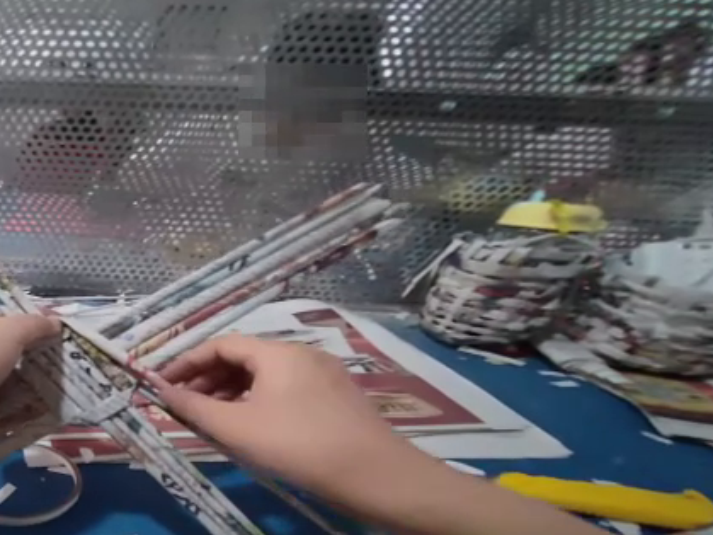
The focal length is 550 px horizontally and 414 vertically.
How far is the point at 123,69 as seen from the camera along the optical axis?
177.42 inches

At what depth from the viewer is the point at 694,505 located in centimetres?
49.2

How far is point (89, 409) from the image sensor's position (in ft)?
0.792

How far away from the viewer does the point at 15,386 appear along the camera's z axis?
233 mm

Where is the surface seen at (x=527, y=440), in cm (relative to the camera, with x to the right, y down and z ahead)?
(12.8, 18.1, 54.2)

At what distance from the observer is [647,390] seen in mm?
711

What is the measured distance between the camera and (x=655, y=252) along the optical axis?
0.783 metres

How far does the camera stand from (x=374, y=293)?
86.5 centimetres

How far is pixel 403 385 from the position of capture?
584mm

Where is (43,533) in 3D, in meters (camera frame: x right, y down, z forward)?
(-0.145, 0.190, 0.251)

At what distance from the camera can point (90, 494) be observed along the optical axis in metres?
0.298
